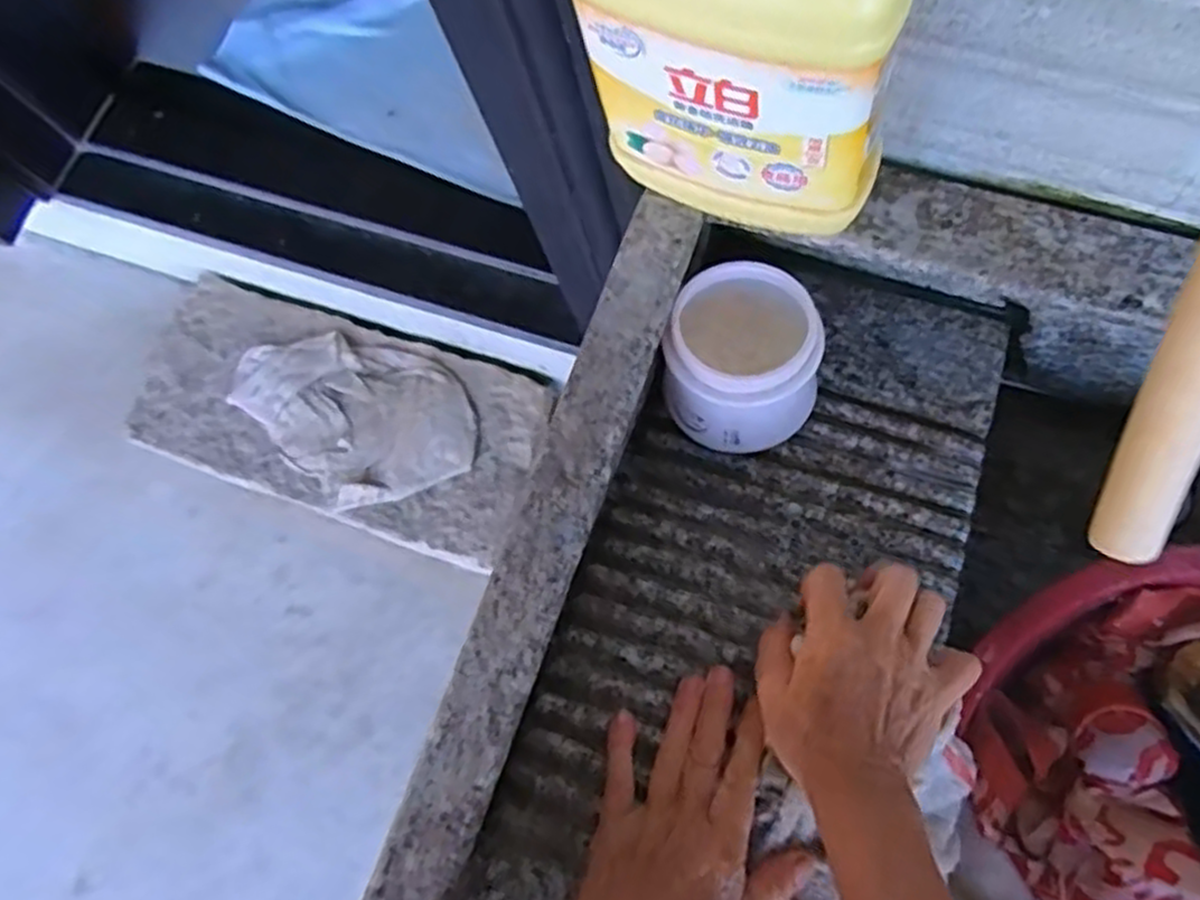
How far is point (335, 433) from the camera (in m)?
1.131
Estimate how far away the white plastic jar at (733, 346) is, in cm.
50.2
